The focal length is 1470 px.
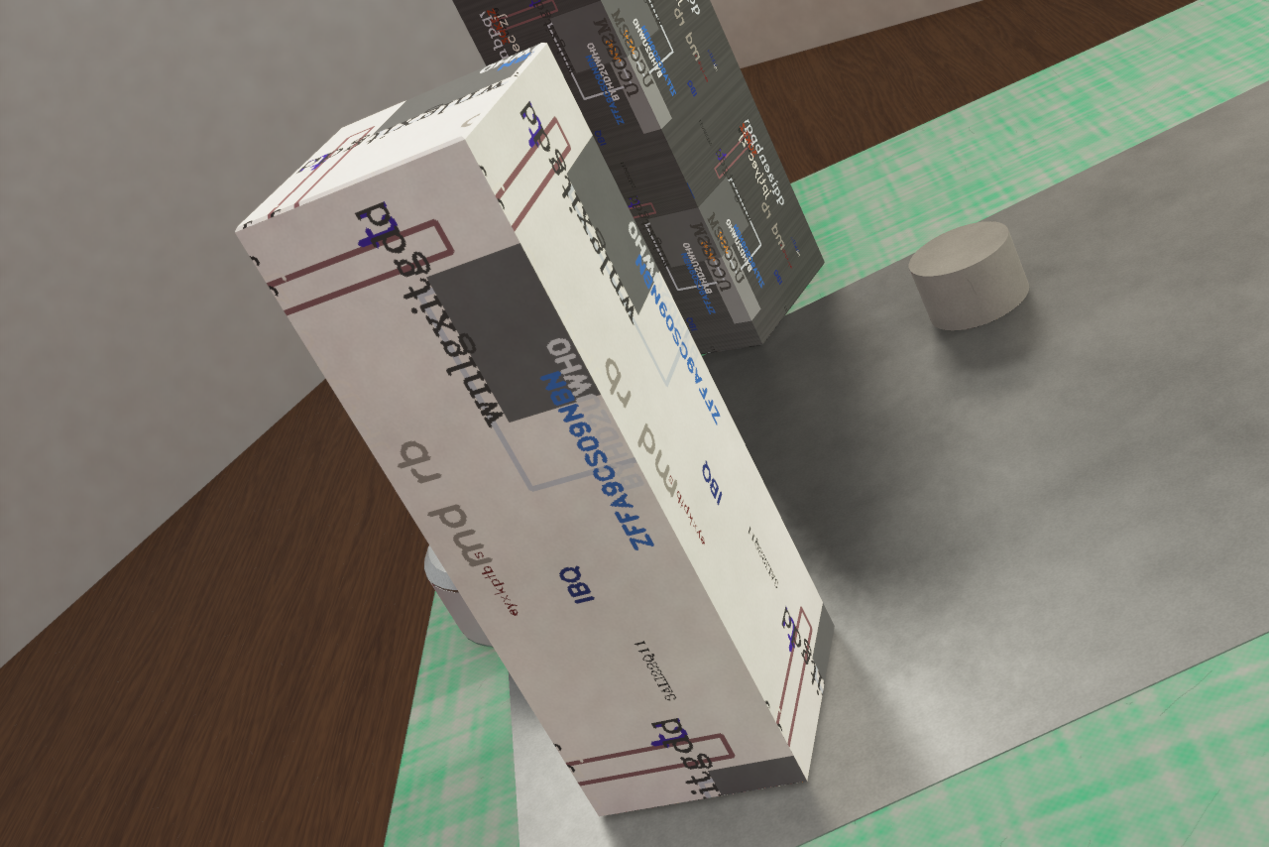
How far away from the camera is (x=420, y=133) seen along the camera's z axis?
0.345 m

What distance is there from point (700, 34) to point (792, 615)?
12.25 inches

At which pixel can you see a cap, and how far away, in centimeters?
(970, 276), 57.1 centimeters

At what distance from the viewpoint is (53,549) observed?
115.83 inches

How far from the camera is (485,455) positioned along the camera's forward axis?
1.205 ft

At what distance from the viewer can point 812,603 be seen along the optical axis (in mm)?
443

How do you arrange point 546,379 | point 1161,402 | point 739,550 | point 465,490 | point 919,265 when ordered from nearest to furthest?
point 546,379 < point 465,490 < point 739,550 < point 1161,402 < point 919,265

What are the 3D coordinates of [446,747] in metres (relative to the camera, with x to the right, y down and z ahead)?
(-0.064, 0.109, 0.498)

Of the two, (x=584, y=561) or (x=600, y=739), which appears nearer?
(x=584, y=561)

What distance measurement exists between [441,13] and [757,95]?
33.60 inches

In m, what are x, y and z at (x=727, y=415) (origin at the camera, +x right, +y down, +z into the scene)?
(0.026, -0.002, 0.421)

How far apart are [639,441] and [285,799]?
1764 mm

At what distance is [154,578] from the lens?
9.457ft

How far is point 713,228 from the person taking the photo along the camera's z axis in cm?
63.4

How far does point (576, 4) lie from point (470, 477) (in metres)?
0.289

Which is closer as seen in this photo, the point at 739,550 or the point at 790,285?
the point at 739,550

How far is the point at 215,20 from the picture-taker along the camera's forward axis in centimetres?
331.3

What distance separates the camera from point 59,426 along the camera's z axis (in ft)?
9.746
